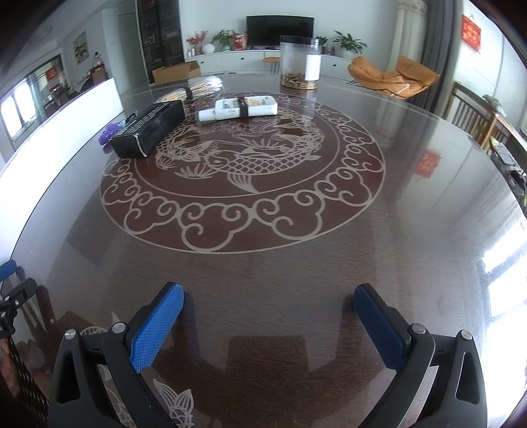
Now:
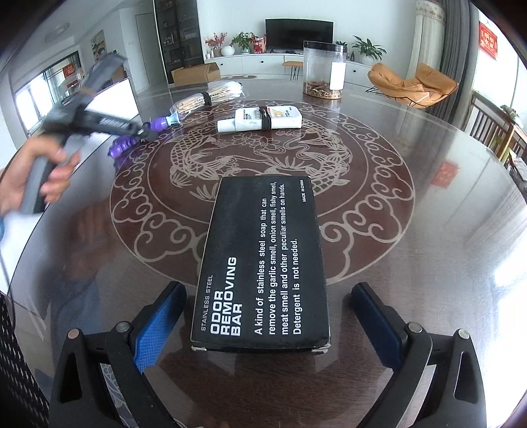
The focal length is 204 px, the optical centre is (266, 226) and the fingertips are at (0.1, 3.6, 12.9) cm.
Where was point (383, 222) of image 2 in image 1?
[353, 189]
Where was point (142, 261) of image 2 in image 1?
[131, 234]
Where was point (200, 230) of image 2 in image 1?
[184, 203]
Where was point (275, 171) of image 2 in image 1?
[252, 150]
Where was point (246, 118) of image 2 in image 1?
[225, 107]
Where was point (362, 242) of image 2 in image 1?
[333, 205]
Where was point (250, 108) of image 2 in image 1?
[229, 99]
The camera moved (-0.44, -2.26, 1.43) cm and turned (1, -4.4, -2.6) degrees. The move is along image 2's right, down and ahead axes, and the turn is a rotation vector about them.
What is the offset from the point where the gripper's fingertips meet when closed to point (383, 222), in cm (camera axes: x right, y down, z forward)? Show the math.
In image 1: (353, 189)
Lens distortion: too large to triangulate
Estimated depth ≈ 14.7 cm
Right of the camera ≈ 9.6 cm
Down from the camera ≈ -0.3 cm
From the fingertips = (right, down, depth) - fingertips = (9.6, -0.3, 14.7) - (0.1, 3.6, 12.9) = (9.5, -3.9, 1.8) cm
Between the fingers? no
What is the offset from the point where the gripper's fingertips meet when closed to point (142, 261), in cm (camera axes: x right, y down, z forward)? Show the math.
In image 1: (131, 234)
Lens distortion: too large to triangulate
Estimated depth ≈ 13.4 cm
Right of the camera ≈ -9.6 cm
Down from the camera ≈ 2.7 cm
From the fingertips = (right, down, depth) - fingertips = (-9.6, 2.7, 13.4) - (0.1, 3.6, 12.9) = (-9.7, -0.9, 0.5) cm
Between the fingers? no
